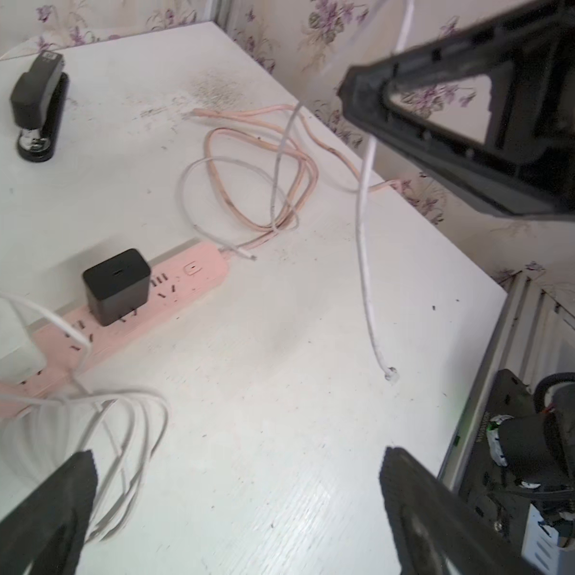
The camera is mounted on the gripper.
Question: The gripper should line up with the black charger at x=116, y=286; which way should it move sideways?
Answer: left

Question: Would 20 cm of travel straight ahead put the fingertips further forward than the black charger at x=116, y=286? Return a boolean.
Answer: true

